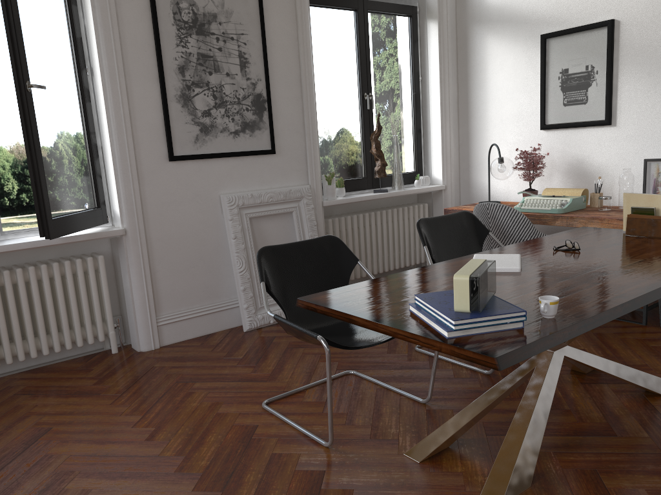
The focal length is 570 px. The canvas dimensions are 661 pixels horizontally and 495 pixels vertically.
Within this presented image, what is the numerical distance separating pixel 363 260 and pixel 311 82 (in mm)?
1723

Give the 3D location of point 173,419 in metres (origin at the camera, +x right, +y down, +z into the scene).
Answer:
(-0.83, 0.85, 3.03)

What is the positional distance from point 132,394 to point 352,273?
2.53 metres

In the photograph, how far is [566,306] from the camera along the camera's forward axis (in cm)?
203

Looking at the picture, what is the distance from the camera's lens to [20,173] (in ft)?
21.3

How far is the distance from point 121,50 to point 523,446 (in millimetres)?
3409

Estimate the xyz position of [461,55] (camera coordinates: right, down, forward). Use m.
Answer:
(1.31, -2.05, 5.72)

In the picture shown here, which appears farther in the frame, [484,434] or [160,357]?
[160,357]

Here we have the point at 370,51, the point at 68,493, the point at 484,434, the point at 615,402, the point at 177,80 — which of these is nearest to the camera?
the point at 68,493

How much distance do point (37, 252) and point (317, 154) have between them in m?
2.28

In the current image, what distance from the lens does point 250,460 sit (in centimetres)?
258

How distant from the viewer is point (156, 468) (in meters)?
2.56

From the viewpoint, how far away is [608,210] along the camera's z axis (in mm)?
4376

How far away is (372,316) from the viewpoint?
207cm

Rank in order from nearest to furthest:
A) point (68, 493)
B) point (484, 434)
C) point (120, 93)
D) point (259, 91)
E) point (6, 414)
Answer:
1. point (68, 493)
2. point (484, 434)
3. point (6, 414)
4. point (120, 93)
5. point (259, 91)

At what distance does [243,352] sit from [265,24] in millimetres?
2521

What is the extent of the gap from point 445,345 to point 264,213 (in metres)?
3.02

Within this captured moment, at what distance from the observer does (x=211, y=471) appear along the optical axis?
251 cm

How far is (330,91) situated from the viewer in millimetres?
5217

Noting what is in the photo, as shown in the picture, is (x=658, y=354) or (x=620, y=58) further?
(x=620, y=58)

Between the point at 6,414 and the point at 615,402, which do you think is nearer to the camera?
the point at 615,402

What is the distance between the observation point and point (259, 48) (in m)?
4.41

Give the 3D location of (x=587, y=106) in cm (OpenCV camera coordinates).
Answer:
(214, -128, 477)
